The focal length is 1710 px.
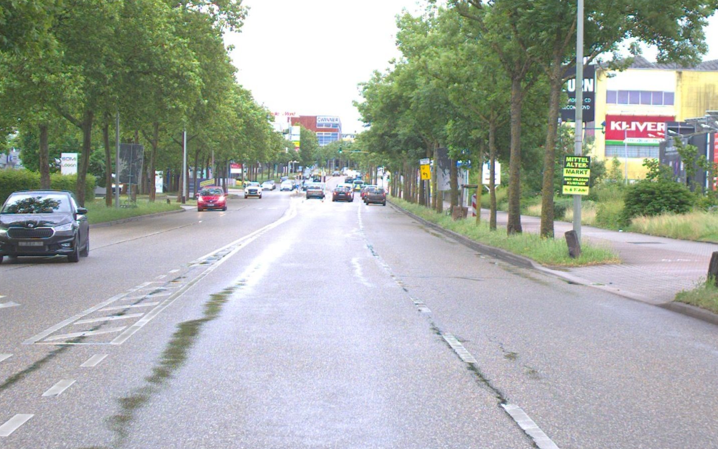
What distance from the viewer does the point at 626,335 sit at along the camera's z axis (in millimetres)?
18463

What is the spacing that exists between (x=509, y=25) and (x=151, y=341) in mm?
36955

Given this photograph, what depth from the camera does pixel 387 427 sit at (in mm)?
11166

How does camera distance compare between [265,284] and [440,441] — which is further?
[265,284]

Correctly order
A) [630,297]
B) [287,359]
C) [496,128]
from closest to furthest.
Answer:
[287,359] → [630,297] → [496,128]

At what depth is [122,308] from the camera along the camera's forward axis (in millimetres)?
20819

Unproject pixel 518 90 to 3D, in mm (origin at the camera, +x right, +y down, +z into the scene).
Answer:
(5306, -4427, 57145)

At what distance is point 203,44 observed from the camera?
65.1 meters

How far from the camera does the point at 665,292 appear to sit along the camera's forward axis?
26826 mm

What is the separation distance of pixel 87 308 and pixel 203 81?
44096mm

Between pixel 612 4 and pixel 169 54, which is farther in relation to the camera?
pixel 169 54

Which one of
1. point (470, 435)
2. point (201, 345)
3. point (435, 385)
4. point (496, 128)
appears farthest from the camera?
point (496, 128)

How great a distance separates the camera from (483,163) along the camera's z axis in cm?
6927

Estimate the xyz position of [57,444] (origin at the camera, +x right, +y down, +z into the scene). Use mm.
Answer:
(-1768, 1283, 10052)

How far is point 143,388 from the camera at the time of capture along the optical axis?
12.9 metres

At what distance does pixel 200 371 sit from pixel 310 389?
5.46 feet

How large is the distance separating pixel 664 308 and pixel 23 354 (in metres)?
10.6

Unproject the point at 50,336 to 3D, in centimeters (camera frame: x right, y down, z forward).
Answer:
(-307, 110, 1703)

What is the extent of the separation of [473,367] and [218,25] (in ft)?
191

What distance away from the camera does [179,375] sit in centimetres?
1403

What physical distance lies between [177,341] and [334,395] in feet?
14.2

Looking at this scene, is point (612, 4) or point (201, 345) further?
point (612, 4)

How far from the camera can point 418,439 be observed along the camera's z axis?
1055 centimetres
